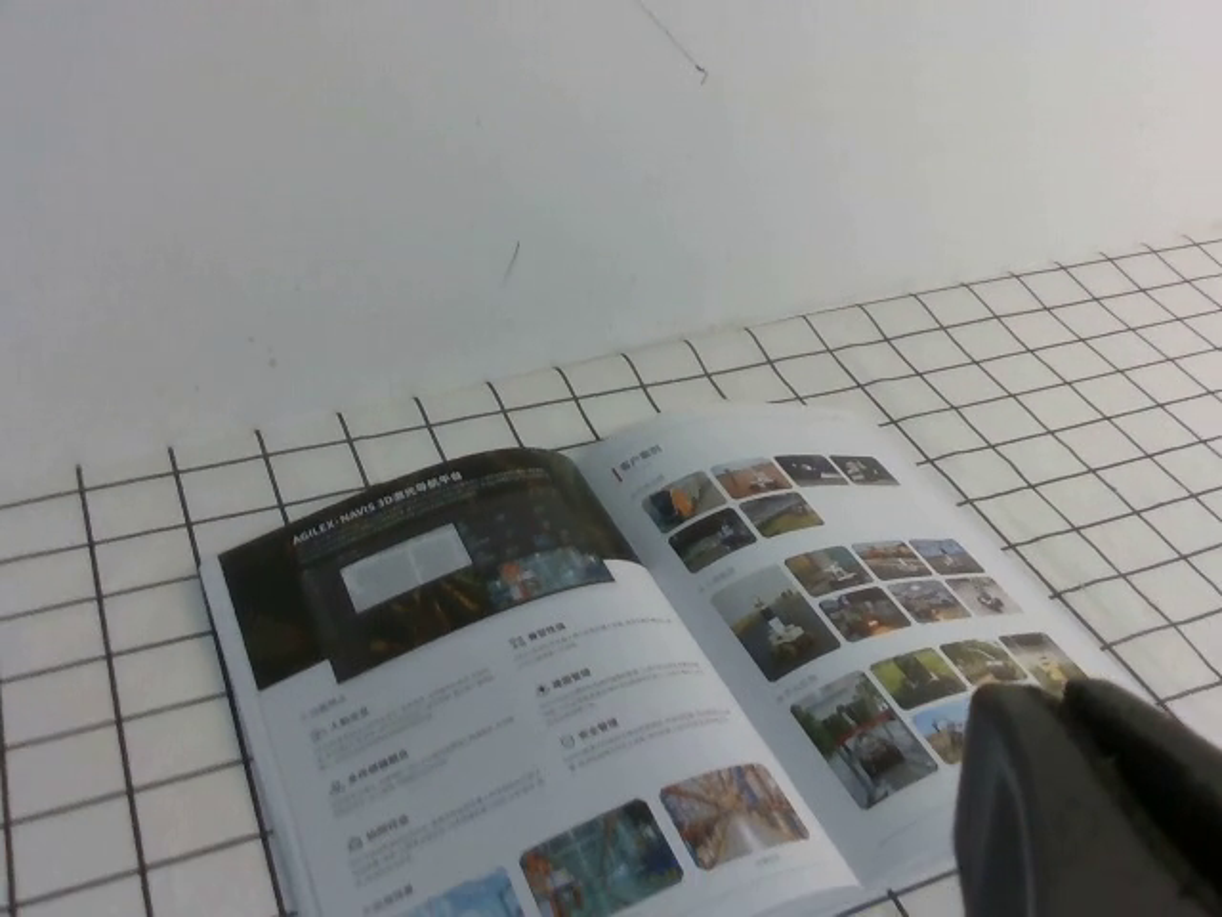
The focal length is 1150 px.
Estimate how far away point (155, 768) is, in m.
0.514
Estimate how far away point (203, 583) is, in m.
0.593
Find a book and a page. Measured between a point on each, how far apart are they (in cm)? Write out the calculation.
Book: at (655, 673), depth ≈ 54.1 cm
Page: at (489, 725), depth ≈ 51.8 cm
Offset across the image ≈ 7.8 cm
Depth offset = 54.1 - 51.8 = 2.3 cm
Straight-line distance = √(offset across the image² + depth offset²) = √(7.8² + 2.3²) = 8.1 cm
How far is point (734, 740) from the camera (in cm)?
52.2
